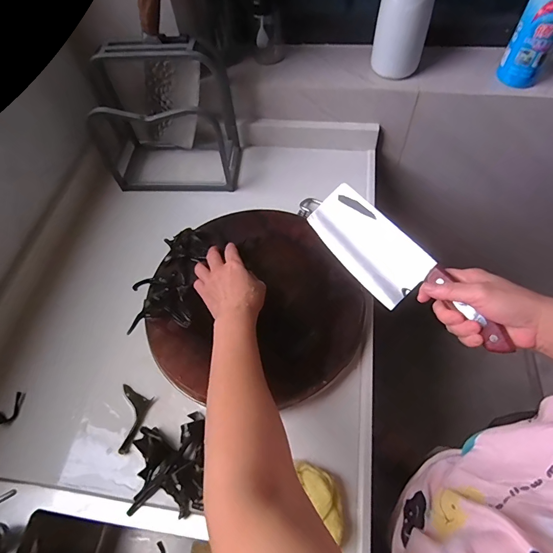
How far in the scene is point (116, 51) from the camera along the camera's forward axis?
1.856 feet

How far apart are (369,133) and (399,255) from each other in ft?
1.159

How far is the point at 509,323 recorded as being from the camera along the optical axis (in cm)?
36.0

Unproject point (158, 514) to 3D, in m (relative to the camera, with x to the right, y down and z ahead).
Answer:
(-0.139, 0.282, 0.442)

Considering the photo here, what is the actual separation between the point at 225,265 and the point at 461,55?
0.578 meters

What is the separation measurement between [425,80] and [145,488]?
2.443ft

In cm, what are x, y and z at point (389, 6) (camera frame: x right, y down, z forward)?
(17.2, -41.0, 56.8)

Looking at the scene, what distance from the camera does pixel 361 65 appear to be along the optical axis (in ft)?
2.181

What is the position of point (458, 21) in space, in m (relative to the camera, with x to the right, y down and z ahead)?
(0.339, -0.474, 0.695)

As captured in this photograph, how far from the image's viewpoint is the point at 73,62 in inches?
24.46

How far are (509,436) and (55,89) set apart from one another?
2.677 feet

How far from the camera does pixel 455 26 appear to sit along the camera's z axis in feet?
2.305

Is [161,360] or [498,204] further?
[498,204]

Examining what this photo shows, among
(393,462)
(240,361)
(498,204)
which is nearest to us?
(240,361)

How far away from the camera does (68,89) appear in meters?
0.650

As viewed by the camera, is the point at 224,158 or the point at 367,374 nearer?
the point at 367,374

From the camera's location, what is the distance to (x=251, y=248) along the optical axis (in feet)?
1.867

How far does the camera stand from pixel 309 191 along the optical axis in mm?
703

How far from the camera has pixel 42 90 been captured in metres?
0.649

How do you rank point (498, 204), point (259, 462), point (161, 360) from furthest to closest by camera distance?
point (498, 204) → point (161, 360) → point (259, 462)

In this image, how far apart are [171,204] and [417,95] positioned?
18.94 inches

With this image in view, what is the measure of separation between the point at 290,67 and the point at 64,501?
753 mm

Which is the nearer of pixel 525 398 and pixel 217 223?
pixel 217 223
